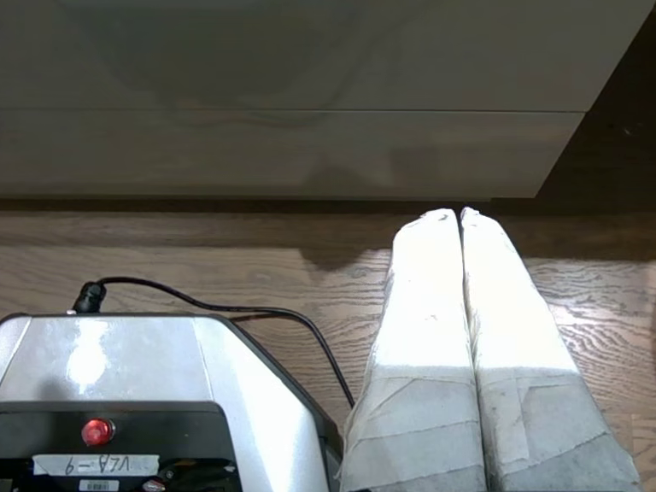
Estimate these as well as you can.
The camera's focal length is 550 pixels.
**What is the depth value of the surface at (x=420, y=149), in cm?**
63.6

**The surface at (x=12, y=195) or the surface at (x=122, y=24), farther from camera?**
surface at (x=12, y=195)

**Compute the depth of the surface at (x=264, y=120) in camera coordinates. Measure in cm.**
59.7

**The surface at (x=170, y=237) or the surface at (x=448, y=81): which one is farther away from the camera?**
surface at (x=170, y=237)

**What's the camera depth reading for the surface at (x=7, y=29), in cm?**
49.0

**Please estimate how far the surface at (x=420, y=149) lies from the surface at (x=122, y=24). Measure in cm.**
32.4

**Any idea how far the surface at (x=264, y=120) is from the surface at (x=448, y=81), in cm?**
20.2

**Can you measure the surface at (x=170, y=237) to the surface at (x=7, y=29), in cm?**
41.0

